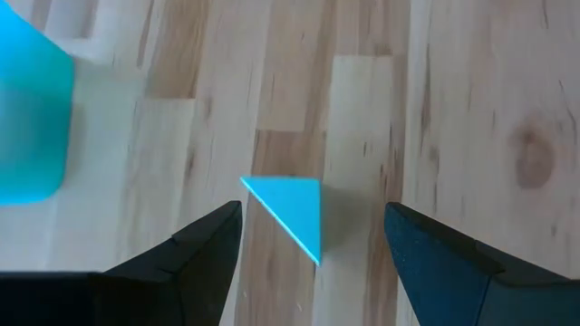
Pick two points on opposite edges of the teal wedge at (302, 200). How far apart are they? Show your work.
Physical span ≈ 2.7 cm
Opposite edges: (278, 223), (320, 185)
Span in the image = √((320 − 278)² + (223 − 185)²) = 57 px
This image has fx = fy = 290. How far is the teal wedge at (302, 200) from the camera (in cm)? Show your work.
Distance = focal length × physical span / span in the image = 290 × 2.7 / 57 = 13.7 cm
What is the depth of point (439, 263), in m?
0.08
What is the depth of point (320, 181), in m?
0.17
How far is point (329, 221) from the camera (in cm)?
16.7
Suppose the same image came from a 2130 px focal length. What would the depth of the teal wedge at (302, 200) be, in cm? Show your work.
Distance = focal length × physical span / span in the image = 2130 × 2.7 / 57 = 100.9 cm
